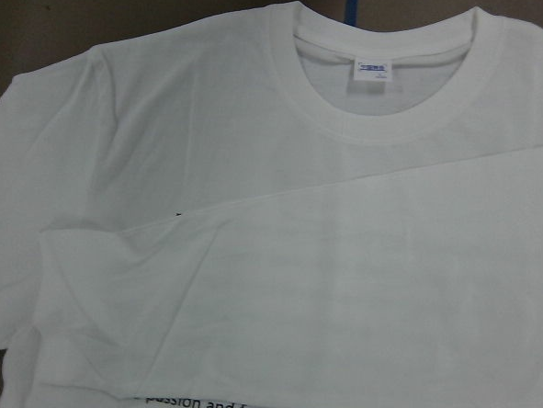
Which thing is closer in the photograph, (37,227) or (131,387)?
(131,387)

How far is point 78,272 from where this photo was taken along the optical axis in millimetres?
341

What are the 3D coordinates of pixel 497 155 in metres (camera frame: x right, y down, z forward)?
(0.177, -0.038, 0.330)

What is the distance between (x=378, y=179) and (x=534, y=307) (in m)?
0.146

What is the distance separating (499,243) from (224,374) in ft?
0.750

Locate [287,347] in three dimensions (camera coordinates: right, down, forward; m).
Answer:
(0.012, 0.108, 0.317)

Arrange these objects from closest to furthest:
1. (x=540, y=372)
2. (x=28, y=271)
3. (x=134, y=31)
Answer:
(x=540, y=372) < (x=28, y=271) < (x=134, y=31)

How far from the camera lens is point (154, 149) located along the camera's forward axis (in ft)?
1.170

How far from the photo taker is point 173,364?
12.67 inches

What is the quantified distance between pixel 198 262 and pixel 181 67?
168 millimetres

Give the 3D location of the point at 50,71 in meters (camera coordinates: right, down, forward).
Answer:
(-0.194, -0.117, 0.378)

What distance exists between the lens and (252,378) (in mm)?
315

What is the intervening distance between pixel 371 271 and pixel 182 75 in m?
0.227

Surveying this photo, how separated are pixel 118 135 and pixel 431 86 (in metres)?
0.263

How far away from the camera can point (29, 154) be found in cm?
36.6

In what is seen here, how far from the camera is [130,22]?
1.257ft

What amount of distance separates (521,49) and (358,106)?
0.140 metres

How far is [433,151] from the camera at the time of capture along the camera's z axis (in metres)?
0.336

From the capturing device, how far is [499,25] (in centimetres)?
34.8

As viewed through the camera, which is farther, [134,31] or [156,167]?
[134,31]

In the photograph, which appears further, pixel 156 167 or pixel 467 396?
pixel 156 167

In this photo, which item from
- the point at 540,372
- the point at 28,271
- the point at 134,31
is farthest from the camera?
the point at 134,31

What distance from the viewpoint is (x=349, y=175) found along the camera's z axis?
0.338 metres
